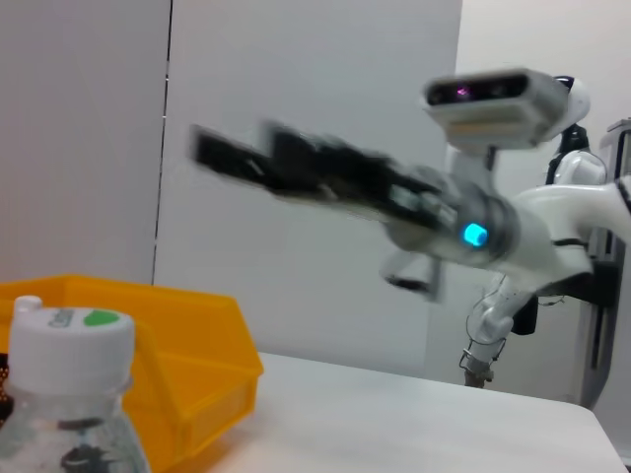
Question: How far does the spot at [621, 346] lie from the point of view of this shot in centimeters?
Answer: 189.7 cm.

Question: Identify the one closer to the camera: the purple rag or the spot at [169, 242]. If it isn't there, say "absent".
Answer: absent

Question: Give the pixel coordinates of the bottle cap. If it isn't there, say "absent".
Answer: [68, 340]

